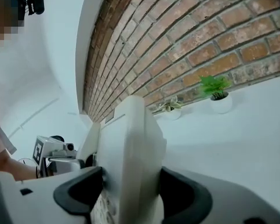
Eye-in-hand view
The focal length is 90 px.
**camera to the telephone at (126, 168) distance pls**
Roughly 5.4 cm from the viewpoint.

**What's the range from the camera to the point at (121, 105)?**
Its depth is about 8.5 cm.

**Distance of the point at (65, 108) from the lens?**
170.5 cm, roughly.

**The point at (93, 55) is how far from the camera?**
I'd say 59.6 cm.

